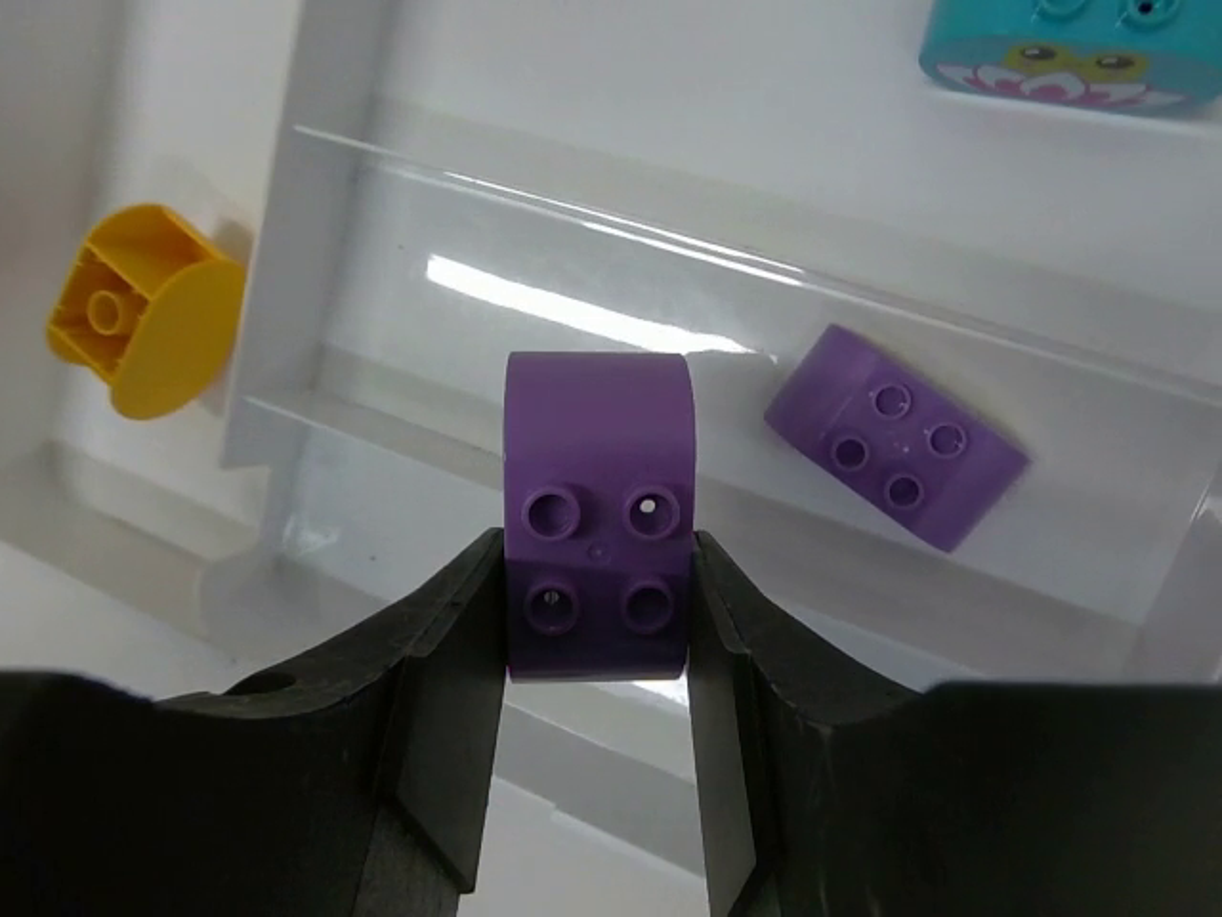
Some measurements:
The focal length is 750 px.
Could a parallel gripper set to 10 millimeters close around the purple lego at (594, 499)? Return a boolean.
false
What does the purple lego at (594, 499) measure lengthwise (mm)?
57 millimeters
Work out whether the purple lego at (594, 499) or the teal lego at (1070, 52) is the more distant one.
the teal lego
